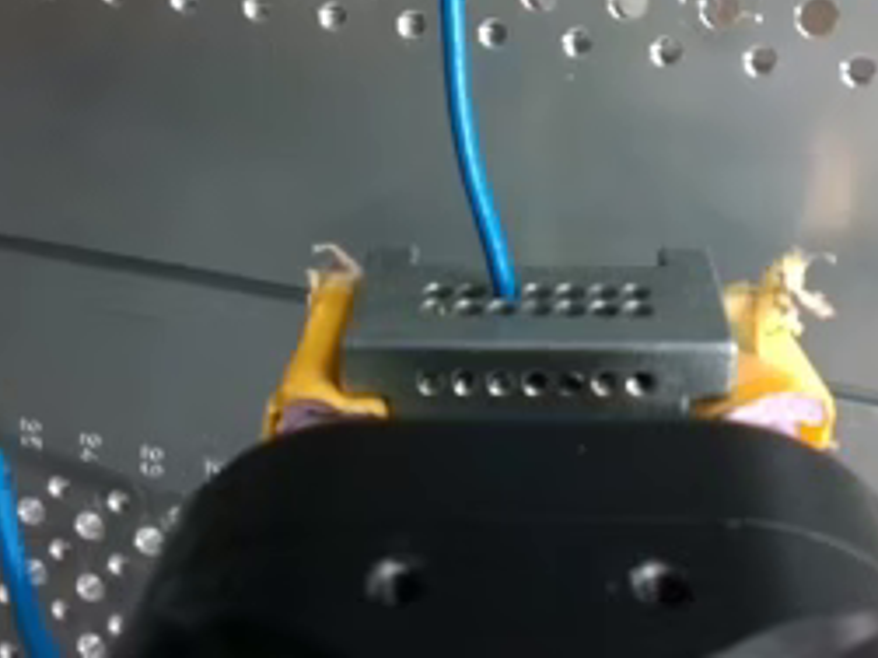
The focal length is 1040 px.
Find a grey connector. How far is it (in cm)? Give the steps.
Pixel: (564, 362)
Endpoints: (348, 332), (729, 332)
Size in pixels = 729 - 348 = 381 px
True size ≈ 4.2 cm
Depth = focal length × true size / size in pixels = 1040 × 4.2 / 381 = 11.5 cm
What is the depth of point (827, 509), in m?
0.081
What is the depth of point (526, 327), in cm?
11.5
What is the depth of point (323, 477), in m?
0.083
